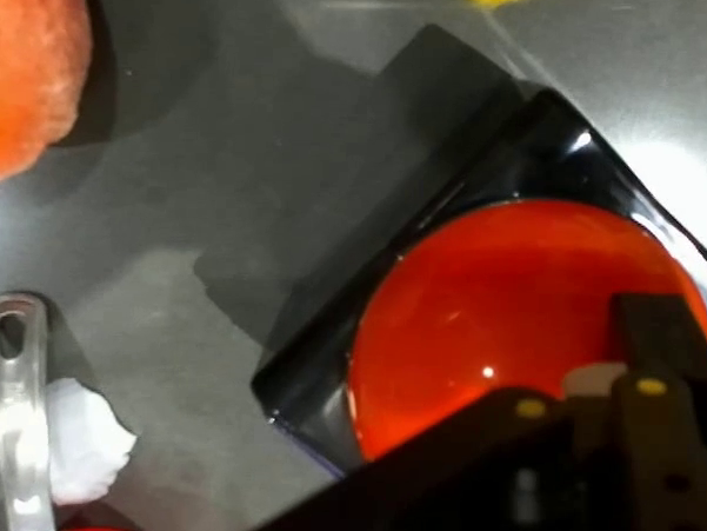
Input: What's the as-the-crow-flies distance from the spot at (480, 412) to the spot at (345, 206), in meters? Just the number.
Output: 0.173
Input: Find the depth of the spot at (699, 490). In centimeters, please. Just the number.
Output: 9.1
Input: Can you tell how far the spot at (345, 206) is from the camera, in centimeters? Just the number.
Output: 28.5
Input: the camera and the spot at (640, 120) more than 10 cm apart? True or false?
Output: true
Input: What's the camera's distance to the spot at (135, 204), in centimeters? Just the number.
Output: 28.9
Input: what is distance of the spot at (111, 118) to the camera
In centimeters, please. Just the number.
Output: 28.3
